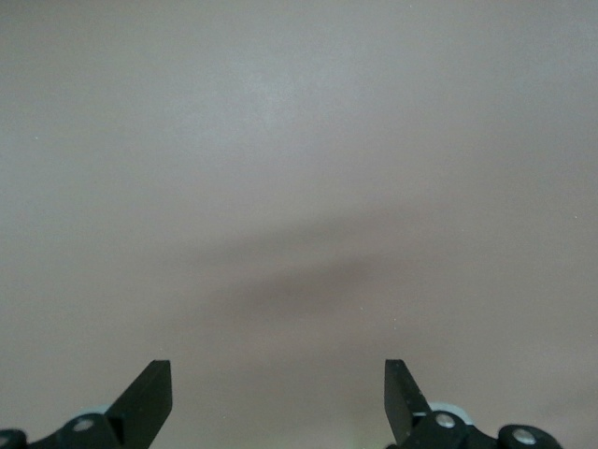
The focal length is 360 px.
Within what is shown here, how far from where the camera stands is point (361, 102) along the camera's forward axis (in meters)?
0.53

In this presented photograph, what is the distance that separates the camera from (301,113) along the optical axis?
20.96 inches

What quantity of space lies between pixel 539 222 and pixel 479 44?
0.969ft

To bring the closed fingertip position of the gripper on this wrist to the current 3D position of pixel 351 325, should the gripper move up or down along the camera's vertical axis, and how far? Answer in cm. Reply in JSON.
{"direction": "down", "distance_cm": 10.1}

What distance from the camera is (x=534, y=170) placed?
569 mm

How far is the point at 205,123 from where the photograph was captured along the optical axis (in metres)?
0.53

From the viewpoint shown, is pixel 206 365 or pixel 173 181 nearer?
pixel 173 181

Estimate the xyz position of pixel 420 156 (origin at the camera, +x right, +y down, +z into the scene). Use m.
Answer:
(0.183, -0.110, 0.555)

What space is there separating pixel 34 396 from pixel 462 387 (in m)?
0.74

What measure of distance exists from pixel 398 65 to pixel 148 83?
0.36 metres

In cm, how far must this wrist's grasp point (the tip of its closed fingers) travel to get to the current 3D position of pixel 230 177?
41.8

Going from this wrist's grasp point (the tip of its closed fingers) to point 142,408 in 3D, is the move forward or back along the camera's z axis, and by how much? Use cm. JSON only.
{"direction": "back", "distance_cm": 4.1}

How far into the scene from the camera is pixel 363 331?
611 millimetres

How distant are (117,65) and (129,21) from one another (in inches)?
2.40

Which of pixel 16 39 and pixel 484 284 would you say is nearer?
pixel 16 39

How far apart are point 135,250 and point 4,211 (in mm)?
197

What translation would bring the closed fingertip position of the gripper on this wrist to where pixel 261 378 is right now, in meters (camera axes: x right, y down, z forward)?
(-0.060, 0.195, 0.455)

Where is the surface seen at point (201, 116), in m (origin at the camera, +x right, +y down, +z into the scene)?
(-0.146, -0.163, 0.526)

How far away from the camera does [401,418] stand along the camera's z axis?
0.12 metres

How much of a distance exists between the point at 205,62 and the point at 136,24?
103mm

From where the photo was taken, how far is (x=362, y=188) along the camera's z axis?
1.838 ft

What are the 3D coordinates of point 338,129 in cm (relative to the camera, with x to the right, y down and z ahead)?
(5.5, -14.7, 54.0)

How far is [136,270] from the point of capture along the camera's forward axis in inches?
22.40

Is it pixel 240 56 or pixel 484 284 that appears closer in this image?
pixel 240 56

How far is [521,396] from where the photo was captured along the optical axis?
655 millimetres
